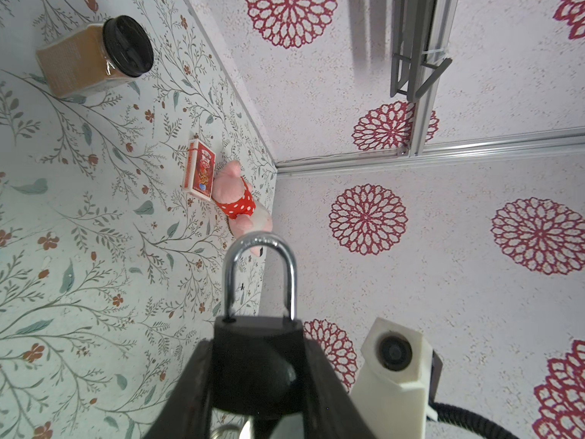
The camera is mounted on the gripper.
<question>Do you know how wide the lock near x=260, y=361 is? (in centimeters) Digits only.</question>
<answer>3.0</answer>
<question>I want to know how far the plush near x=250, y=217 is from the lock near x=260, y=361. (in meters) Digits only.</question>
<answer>0.437</answer>
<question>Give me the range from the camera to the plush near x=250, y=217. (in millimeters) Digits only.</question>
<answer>519</answer>
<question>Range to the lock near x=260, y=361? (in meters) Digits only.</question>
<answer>0.083</answer>
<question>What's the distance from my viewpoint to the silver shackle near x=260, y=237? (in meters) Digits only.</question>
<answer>0.099</answer>
